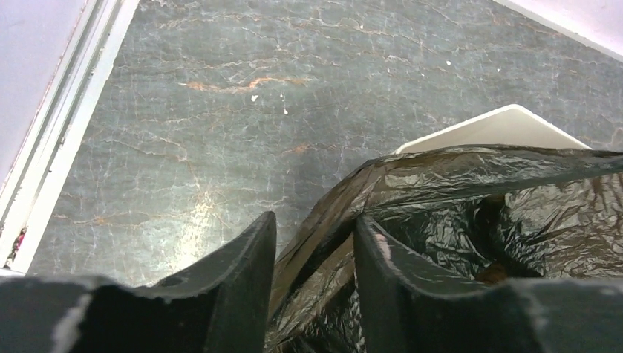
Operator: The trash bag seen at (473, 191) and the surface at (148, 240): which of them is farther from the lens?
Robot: surface at (148, 240)
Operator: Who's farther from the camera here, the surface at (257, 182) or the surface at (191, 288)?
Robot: surface at (257, 182)
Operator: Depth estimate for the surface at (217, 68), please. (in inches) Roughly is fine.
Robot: 17
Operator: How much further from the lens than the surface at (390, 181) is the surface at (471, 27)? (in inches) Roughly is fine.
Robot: 15
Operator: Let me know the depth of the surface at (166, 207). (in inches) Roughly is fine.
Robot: 16
